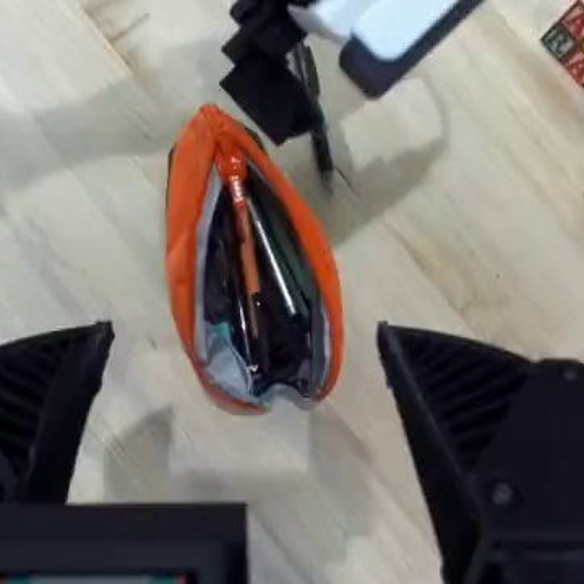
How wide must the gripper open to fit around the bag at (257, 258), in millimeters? Something like 113 mm.
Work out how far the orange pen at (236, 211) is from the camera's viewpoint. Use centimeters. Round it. 41 cm.
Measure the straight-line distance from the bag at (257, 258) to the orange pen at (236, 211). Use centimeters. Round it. About 5 cm, straight-line.
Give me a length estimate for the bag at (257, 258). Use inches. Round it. It's about 8 in long.
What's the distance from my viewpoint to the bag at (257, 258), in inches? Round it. The depth is 17 in.
